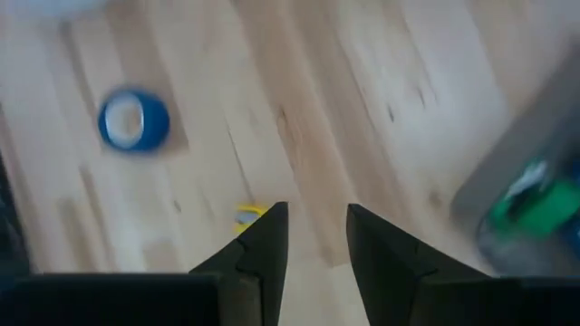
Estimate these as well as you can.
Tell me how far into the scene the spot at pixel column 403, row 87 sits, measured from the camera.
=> That's 9.4 in.
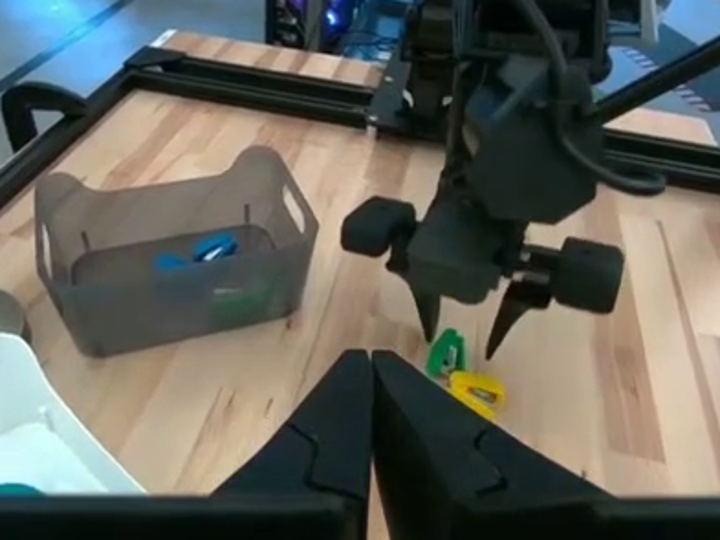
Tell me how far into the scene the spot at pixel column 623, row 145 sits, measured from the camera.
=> That's 28.0 in.
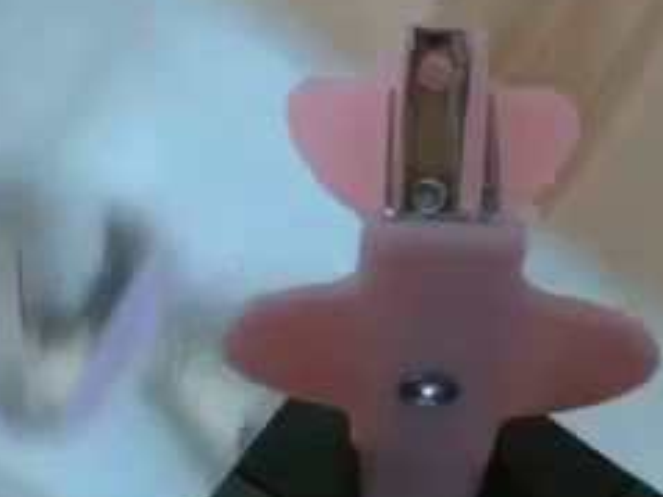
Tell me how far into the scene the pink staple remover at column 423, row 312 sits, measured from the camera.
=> That's 3.2 in.
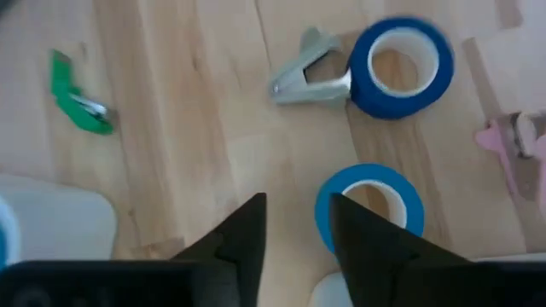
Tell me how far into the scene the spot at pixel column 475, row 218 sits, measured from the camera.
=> That's 7.2 in.
